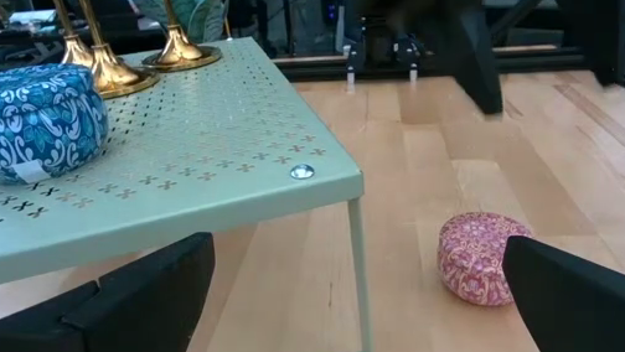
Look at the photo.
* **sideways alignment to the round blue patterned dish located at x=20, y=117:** 129mm left
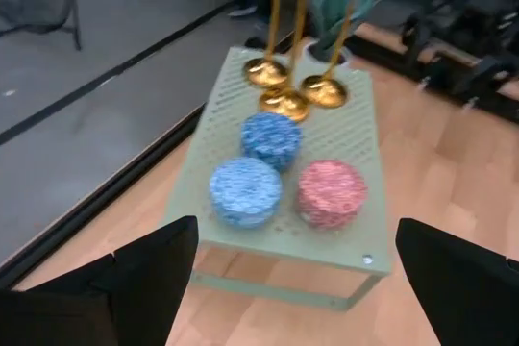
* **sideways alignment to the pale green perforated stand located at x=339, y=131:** 81mm right
